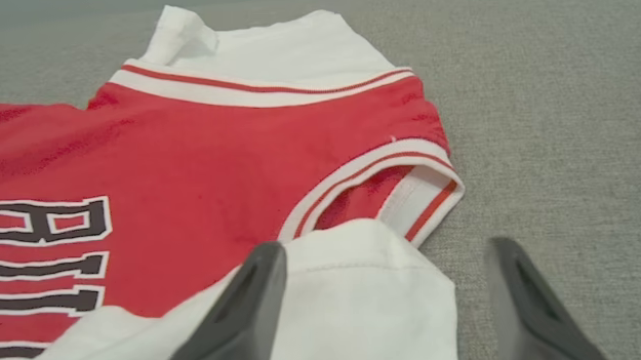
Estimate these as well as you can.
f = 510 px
distance camera the surface at [77, 41]
39.4 centimeters
distance camera the surface at [511, 313]
8.4 centimeters
distance camera the surface at [416, 208]
18.6 centimeters
